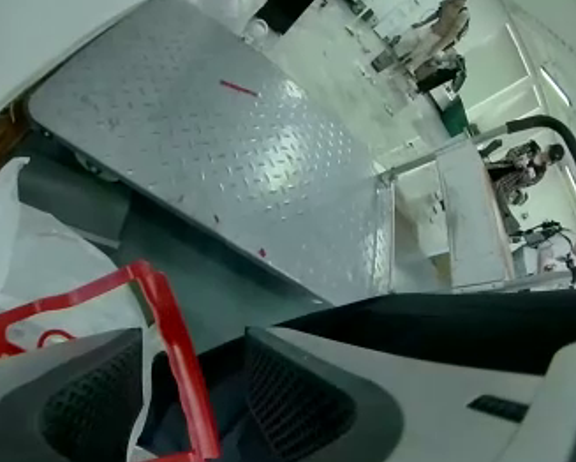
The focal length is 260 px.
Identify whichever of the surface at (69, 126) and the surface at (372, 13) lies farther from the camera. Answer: the surface at (372, 13)
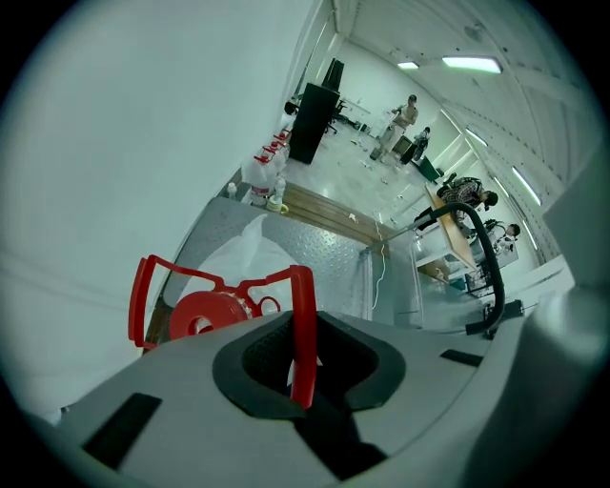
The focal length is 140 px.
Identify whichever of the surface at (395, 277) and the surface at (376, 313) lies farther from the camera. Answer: the surface at (376, 313)
